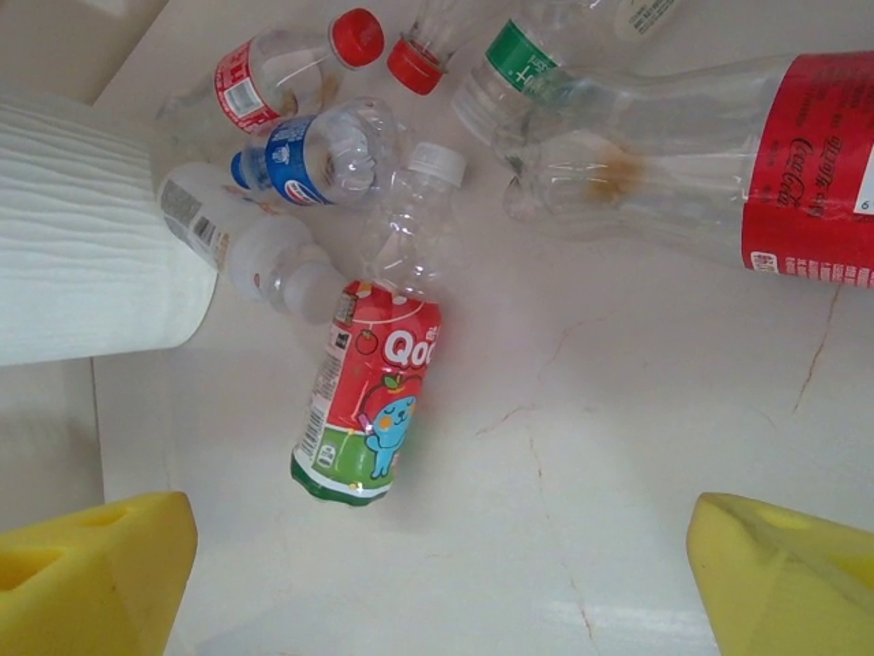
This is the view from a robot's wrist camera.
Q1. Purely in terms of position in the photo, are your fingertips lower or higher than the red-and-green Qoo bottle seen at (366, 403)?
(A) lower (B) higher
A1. A

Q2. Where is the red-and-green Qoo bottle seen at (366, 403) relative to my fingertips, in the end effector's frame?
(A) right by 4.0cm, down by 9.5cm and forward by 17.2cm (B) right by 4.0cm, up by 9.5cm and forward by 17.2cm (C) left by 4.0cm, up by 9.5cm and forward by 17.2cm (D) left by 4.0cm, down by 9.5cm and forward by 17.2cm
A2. D

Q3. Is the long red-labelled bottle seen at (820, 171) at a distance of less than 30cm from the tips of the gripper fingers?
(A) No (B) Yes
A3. B

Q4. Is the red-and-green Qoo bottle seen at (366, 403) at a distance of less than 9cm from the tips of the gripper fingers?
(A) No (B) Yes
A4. A

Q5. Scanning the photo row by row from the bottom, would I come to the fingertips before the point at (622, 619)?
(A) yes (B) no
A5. B

